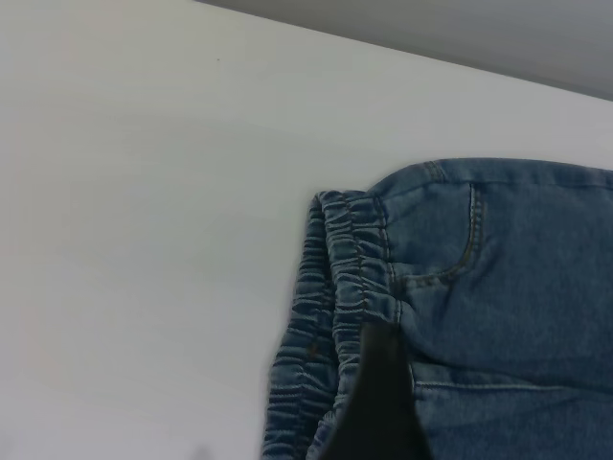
Out of the waistband at pixel (334,278) and point (489,90), the one further from the camera is point (489,90).
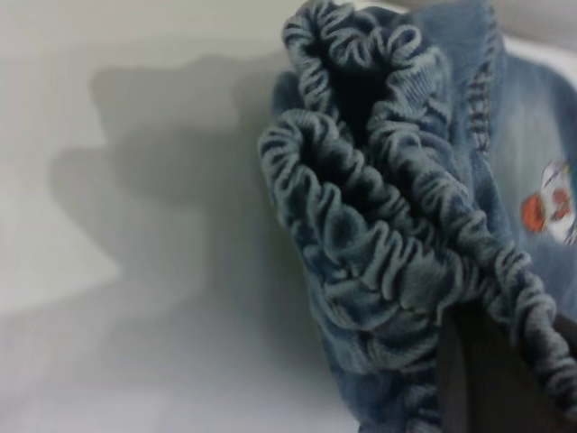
Out of point (16,391) and point (200,60), the one further from the camera is point (200,60).
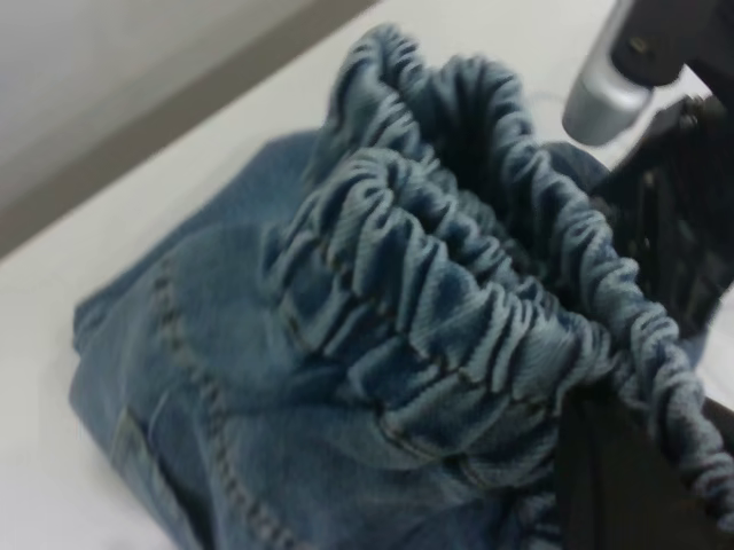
Out of point (39,163) and point (56,496), the one further from the camera is point (39,163).
